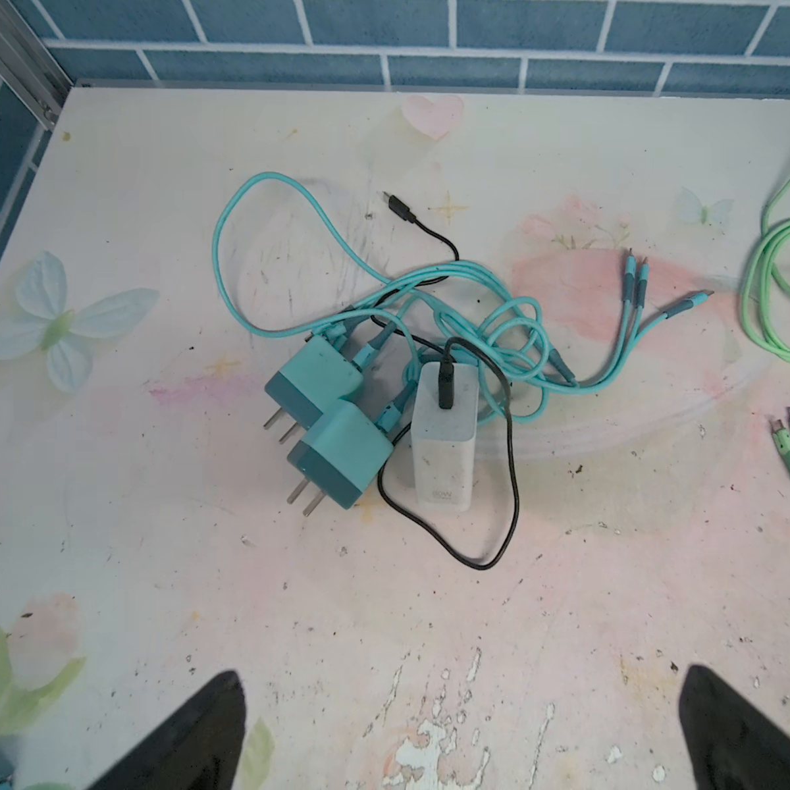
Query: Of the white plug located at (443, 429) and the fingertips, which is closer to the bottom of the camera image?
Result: the fingertips
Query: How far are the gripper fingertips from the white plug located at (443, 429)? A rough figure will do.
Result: approx. 130 millimeters
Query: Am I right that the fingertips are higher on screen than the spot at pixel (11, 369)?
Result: no
